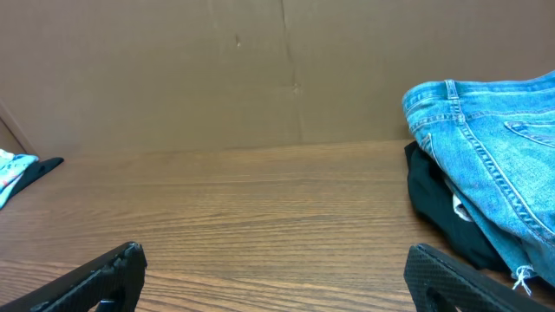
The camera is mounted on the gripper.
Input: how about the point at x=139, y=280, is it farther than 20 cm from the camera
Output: No.
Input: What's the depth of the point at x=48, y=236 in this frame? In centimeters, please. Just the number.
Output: 46.8
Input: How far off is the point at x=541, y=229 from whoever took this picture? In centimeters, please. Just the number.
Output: 22.5
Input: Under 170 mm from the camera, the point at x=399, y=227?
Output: No.
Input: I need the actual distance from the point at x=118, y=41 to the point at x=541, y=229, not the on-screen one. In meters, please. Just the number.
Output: 0.750
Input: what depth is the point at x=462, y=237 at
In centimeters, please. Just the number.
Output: 29.8
